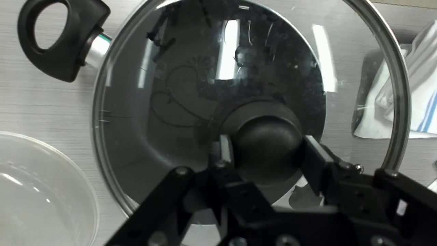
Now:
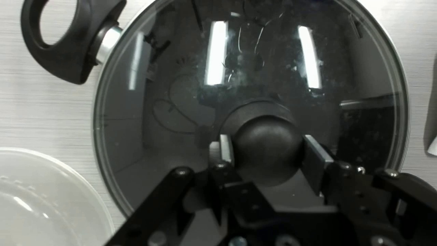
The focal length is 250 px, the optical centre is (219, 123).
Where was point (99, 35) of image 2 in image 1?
[88, 42]
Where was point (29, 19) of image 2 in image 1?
[26, 29]
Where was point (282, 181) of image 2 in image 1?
moved
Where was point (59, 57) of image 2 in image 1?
[53, 61]
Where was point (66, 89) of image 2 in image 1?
[50, 79]
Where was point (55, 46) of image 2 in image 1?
[49, 52]
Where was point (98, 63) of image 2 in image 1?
[86, 64]
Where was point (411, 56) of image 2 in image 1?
[349, 57]
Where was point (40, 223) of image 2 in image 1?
[32, 197]
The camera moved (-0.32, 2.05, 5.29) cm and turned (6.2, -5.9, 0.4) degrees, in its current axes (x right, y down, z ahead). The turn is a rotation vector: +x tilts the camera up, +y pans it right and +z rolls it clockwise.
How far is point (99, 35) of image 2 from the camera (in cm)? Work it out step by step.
In image 1: (88, 42)
Lens distortion: small
Without the rotation = (88, 42) rotated by (-6.2, 5.9, -0.4) degrees = (122, 75)
Shift in y = 75 - 35 = 40 px
Pixels from centre = 75 - 123 = -48 px
Depth = (focal length × move down - pixels from centre × move ahead) / shift = (250 × 2.05 - (-48) × 5.29) / 40 = (512.5 - (-253.92)) / 40 = 766.42 / 40 = 19.2 cm
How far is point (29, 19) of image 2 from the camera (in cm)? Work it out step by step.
In image 1: (26, 29)
Lens distortion: small
Without the rotation = (26, 29) rotated by (-6.2, 5.9, -0.4) degrees = (69, 65)
Shift in y = 65 - 19 = 46 px
Pixels from centre = 65 - 123 = -58 px
Depth = (focal length × move down - pixels from centre × move ahead) / shift = (250 × 2.05 - (-58) × 5.29) / 46 = (512.5 - (-306.82)) / 46 = 819.32 / 46 = 17.8 cm
